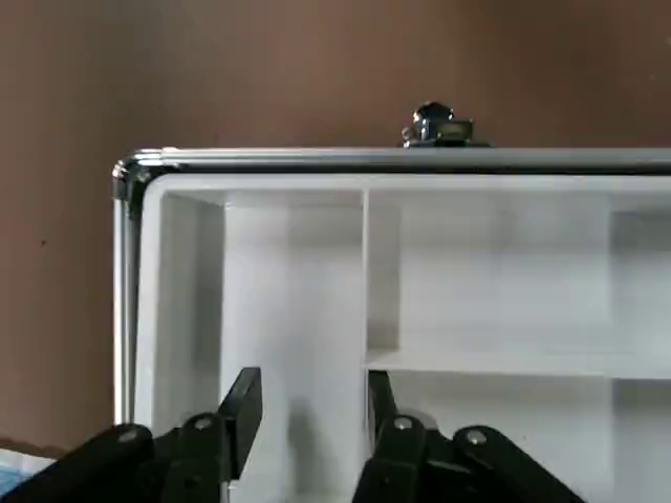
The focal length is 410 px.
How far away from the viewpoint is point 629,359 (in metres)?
0.172

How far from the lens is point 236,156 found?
0.151m

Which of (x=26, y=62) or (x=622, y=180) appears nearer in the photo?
(x=622, y=180)

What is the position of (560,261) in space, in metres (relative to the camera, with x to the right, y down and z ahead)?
(0.098, 0.002, 0.177)

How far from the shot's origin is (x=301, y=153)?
0.491 feet

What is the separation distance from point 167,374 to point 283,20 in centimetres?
23.1

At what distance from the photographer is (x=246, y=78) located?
26.8cm

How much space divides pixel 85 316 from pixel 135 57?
17.8 cm

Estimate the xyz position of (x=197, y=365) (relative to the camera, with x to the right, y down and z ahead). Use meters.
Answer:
(-0.063, 0.048, 0.182)

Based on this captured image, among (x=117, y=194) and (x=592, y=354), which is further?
(x=592, y=354)

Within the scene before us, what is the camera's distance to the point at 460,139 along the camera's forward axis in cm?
15.3

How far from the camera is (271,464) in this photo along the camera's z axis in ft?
0.607

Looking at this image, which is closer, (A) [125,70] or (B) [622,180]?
(B) [622,180]

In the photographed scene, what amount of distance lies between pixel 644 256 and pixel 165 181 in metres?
0.202

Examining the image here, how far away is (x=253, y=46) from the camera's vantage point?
26.8cm

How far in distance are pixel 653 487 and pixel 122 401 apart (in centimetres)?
22.3

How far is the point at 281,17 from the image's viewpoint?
267mm

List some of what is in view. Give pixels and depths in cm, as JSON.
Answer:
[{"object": "white partition", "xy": [493, 272], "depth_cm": 17.8}]
